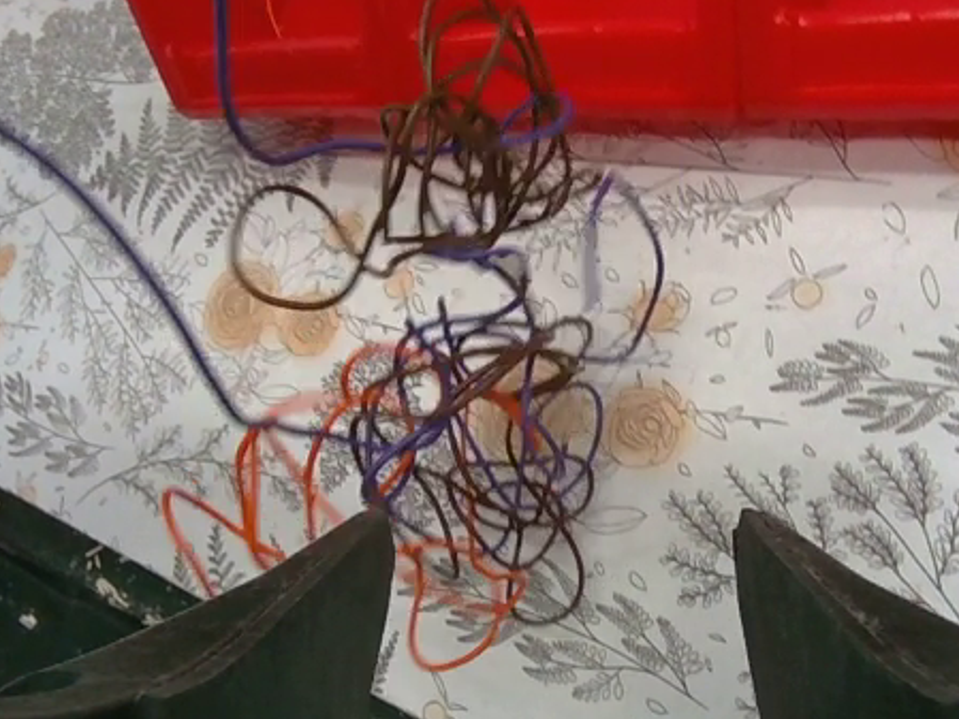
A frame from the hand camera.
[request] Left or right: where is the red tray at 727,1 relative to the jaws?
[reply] right
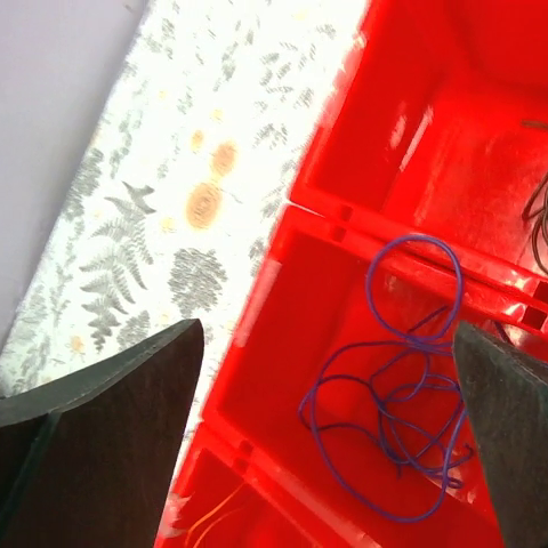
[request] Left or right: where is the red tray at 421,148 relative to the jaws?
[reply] right
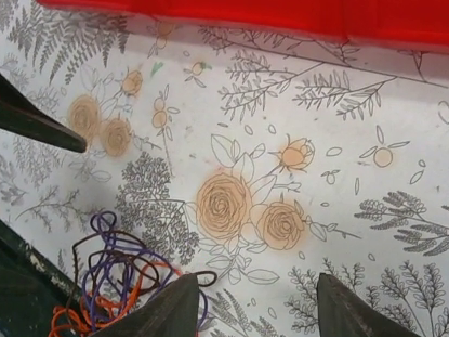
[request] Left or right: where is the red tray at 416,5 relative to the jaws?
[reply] right
